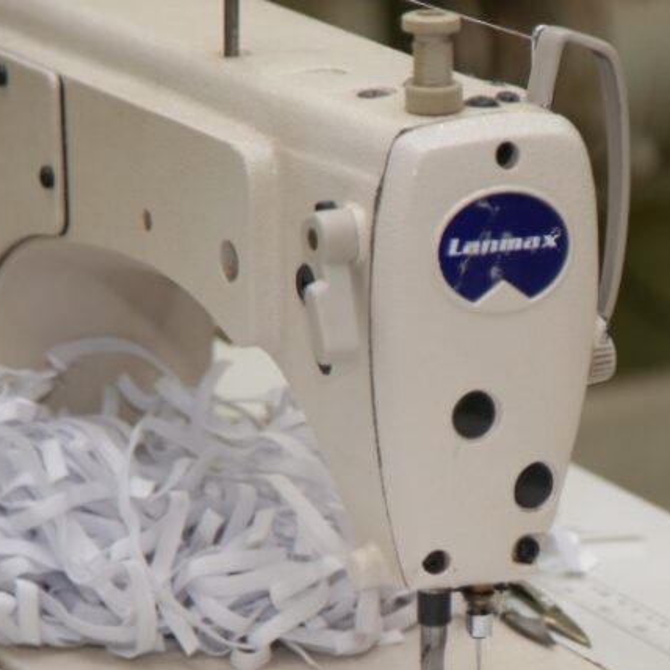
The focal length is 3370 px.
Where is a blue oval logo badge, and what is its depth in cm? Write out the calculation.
Pixel: (503, 246)
Endpoints: (440, 260), (565, 234)
Span in pixels = √((565 − 440)² + (260 − 234)²) = 128 px
True span ≈ 4.5 cm
Depth = focal length × true span ÷ span in pixels = 3370 × 4.5 ÷ 128 = 118.5 cm
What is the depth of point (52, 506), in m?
1.32
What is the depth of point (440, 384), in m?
1.18
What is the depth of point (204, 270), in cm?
124.7
